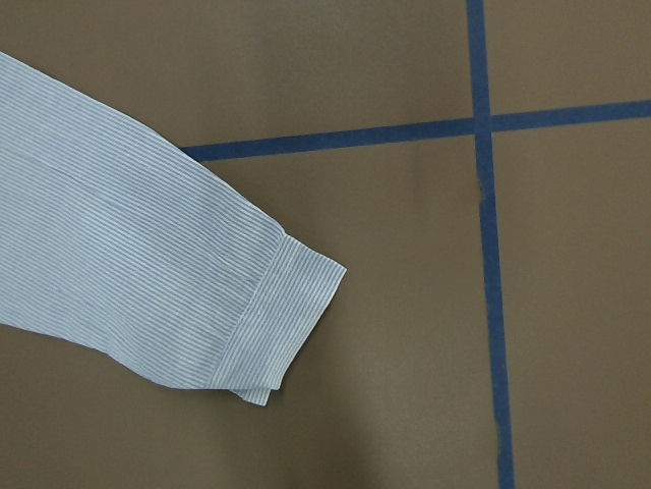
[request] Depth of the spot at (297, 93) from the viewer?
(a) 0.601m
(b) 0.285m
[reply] b
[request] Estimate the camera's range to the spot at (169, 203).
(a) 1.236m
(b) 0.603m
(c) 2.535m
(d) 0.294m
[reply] d
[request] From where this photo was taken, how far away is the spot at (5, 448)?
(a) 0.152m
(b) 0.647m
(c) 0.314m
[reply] c
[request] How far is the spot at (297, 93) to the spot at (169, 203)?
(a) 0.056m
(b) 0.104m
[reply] b
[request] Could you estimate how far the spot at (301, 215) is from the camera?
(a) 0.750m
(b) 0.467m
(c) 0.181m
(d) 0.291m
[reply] d
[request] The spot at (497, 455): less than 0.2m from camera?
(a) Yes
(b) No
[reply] b
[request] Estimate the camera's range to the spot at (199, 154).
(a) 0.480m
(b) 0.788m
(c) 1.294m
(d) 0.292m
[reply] d
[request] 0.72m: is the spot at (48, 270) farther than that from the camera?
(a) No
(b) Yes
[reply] a
